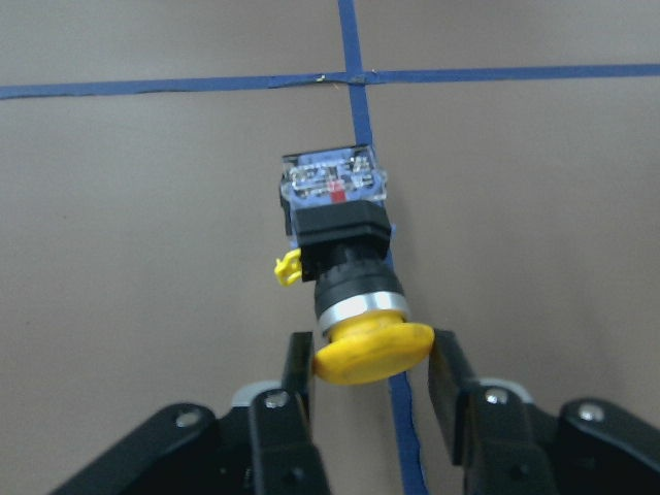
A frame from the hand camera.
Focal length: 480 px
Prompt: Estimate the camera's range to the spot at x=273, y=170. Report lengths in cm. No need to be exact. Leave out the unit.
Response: 25

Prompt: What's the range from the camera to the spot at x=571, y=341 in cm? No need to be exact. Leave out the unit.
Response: 22

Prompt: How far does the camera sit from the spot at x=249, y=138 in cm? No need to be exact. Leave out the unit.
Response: 26

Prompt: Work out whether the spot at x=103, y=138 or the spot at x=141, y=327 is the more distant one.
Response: spot at x=103, y=138

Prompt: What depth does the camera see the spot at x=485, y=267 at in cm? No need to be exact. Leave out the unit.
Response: 24

